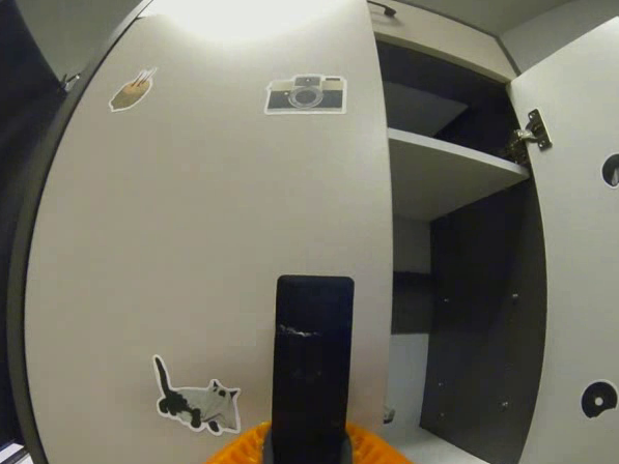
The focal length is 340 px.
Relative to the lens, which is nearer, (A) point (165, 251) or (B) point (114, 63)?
(A) point (165, 251)

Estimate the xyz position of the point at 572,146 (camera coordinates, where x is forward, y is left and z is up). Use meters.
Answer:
(0.266, -0.283, 0.119)

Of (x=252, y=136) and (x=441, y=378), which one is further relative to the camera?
(x=441, y=378)

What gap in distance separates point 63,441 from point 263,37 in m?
0.404

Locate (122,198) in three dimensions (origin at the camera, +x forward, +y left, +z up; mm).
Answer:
(195, 123, 29)

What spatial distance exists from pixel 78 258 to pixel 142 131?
0.368 ft

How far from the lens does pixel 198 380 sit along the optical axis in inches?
6.42

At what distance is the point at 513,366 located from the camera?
321 millimetres

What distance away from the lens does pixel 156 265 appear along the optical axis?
0.183 metres

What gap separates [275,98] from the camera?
218 millimetres

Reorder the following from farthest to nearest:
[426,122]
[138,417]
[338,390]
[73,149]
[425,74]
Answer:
1. [426,122]
2. [425,74]
3. [73,149]
4. [138,417]
5. [338,390]

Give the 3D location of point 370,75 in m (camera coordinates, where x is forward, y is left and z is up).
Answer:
(0.228, -0.046, 0.139)

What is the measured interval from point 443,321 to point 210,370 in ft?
1.504

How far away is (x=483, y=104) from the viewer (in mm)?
431

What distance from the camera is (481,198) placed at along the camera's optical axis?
1.481 ft

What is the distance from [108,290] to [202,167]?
10.7cm

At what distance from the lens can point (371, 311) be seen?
0.172 meters

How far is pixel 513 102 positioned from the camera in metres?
0.357

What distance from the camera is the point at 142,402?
15.8cm

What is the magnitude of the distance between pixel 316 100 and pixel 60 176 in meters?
0.199

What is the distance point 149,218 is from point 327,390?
0.156 m

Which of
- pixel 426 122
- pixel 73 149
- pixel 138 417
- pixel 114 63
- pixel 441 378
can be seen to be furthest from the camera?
pixel 426 122

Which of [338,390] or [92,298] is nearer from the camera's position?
[338,390]
